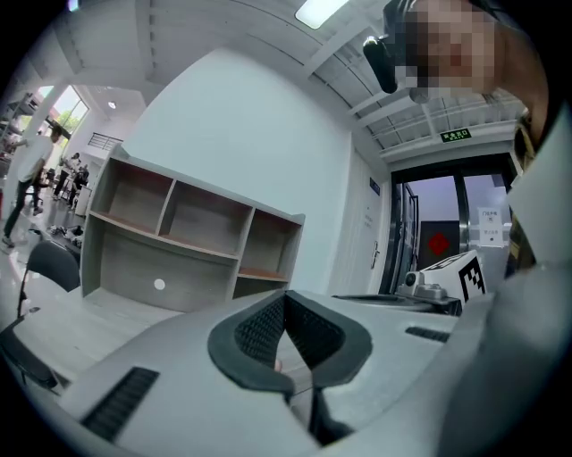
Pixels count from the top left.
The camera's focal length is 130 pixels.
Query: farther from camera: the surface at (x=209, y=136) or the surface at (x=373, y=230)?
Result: The surface at (x=373, y=230) sits farther back.
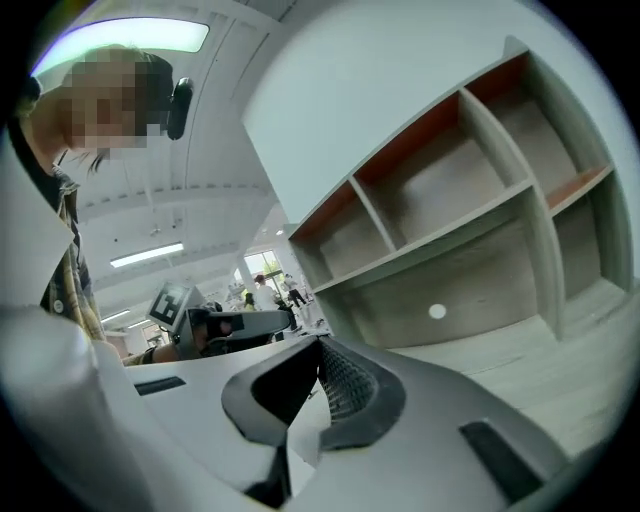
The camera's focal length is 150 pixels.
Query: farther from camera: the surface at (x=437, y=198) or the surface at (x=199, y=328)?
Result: The surface at (x=437, y=198) sits farther back.
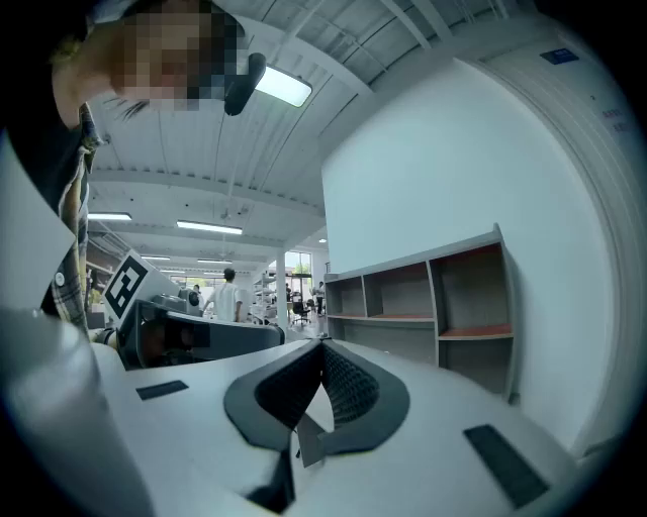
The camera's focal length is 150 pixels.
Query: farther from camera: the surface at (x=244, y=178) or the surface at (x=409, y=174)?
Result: The surface at (x=244, y=178) sits farther back.
